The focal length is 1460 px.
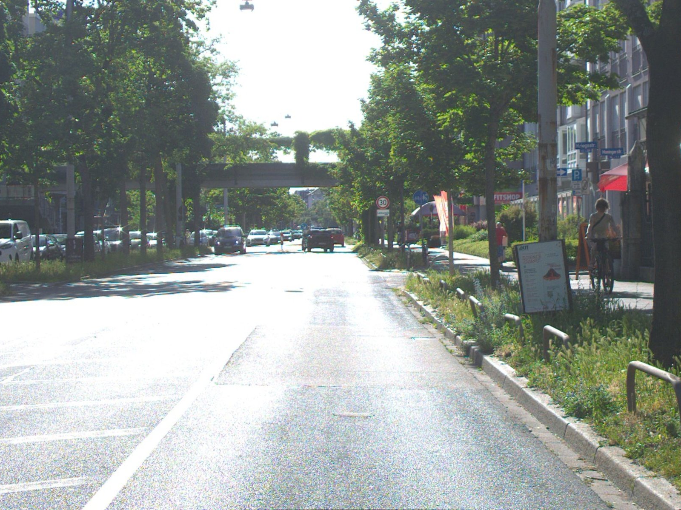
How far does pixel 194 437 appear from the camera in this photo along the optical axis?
36.1 ft

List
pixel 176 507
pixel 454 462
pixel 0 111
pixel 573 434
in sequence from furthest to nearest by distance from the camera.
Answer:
pixel 0 111 → pixel 573 434 → pixel 454 462 → pixel 176 507

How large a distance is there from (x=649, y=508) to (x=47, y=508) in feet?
11.0

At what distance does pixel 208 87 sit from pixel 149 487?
213 feet

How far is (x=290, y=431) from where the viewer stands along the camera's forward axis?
37.1 feet

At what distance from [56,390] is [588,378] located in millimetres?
5084

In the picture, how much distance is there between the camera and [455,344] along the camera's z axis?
67.8ft

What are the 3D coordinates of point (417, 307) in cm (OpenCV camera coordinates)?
(157, 107, 2985)

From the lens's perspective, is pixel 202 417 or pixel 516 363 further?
pixel 516 363

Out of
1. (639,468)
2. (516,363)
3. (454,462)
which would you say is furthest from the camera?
(516,363)

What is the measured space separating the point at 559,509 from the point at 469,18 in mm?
17258

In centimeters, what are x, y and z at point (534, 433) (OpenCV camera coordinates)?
(153, 141, 1153)

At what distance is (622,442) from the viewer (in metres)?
9.71

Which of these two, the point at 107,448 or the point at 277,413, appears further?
the point at 277,413

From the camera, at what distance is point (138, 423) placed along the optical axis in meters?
11.7

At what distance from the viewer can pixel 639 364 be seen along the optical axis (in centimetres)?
1221

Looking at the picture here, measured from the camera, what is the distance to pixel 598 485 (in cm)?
907

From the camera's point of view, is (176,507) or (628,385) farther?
(628,385)

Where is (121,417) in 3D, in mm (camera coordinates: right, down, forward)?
(-1811, 1340, 12079)

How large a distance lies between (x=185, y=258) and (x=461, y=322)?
180 feet

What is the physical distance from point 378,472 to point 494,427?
2801 mm

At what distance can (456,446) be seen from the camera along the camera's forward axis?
10597 millimetres

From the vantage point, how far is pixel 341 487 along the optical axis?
8872mm
